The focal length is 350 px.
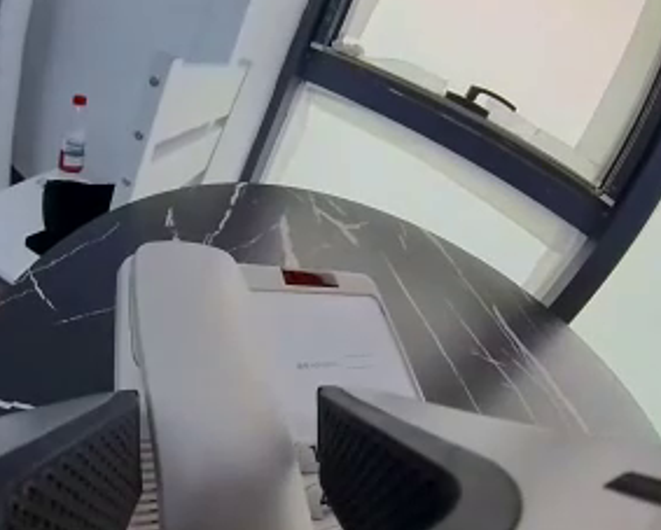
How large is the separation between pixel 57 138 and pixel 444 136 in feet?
4.275

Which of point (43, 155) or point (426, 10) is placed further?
point (43, 155)

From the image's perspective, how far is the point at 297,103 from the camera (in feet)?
3.245

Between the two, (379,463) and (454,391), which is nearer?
(379,463)

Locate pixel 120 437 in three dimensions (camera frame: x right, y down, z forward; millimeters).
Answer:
(-46, 42, 69)

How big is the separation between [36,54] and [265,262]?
137.0cm

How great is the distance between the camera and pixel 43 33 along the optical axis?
818 mm

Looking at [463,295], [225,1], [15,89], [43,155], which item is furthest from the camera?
[43,155]

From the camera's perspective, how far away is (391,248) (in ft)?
1.670

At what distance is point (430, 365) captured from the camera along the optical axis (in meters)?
0.334

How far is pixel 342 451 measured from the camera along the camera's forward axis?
0.286ft

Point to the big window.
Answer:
(519, 17)

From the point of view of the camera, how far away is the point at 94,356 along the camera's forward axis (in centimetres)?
17.8

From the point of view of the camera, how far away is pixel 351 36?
890 mm

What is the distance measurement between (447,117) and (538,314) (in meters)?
0.526

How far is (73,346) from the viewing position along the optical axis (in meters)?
0.174

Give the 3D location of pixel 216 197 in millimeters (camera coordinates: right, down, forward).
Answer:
(-135, -81, 399)

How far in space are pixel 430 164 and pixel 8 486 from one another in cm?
102.3
